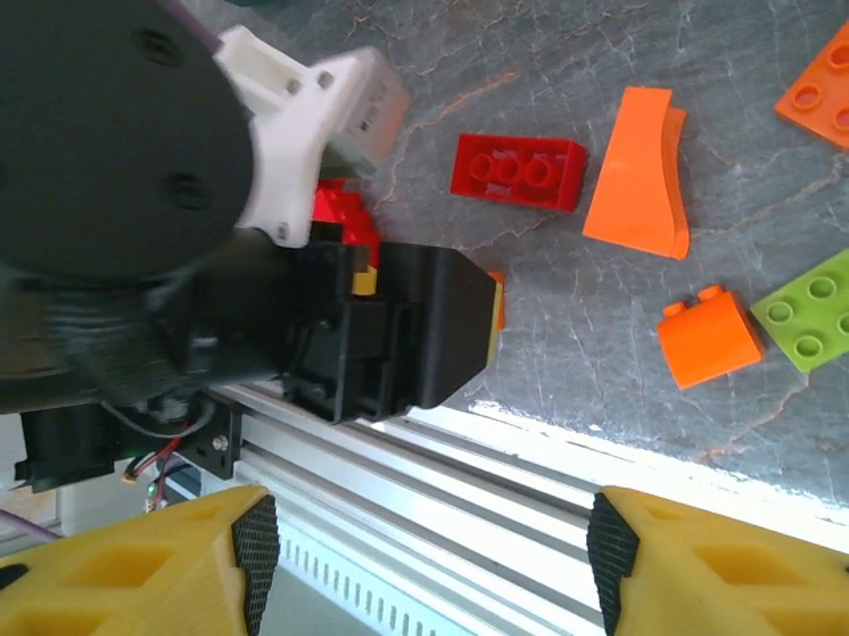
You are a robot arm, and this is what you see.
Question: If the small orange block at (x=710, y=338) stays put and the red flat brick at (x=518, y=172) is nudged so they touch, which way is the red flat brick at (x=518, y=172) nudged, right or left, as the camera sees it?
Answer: right

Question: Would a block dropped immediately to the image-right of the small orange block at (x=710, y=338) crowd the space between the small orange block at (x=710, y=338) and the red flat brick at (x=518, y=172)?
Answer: no

